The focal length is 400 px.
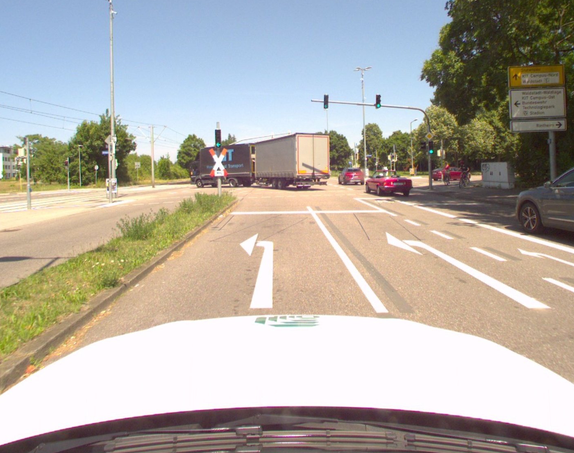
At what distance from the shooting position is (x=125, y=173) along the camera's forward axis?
6119 centimetres

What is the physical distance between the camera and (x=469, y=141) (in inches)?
2307

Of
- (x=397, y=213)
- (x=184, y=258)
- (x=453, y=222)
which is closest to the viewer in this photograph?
(x=184, y=258)

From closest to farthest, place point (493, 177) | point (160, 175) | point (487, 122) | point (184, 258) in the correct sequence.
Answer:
point (184, 258) < point (493, 177) < point (487, 122) < point (160, 175)

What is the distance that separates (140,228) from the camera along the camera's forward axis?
823 cm

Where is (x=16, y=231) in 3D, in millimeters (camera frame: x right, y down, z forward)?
(-7567, 103, 11139)

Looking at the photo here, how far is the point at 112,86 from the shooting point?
79.1 ft

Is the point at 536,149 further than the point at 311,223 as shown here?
Yes

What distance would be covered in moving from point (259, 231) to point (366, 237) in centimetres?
259

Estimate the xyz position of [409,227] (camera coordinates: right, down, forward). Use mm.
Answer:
(3004, -6, 9937)

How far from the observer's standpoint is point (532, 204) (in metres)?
9.00

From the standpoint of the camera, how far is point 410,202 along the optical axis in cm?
1692

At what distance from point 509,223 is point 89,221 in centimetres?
1256

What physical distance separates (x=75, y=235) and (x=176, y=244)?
3.89 meters

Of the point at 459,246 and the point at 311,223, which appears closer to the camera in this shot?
the point at 459,246

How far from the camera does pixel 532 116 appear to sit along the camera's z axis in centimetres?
1619

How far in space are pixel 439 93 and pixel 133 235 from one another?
21849 millimetres

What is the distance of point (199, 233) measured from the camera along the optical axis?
9.53 metres

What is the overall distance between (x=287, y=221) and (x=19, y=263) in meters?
6.46

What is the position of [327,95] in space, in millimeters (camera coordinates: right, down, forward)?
(2440, -7766, 22938)

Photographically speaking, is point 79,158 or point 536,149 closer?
point 536,149

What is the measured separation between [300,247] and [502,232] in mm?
4917

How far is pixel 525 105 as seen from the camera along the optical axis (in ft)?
53.0
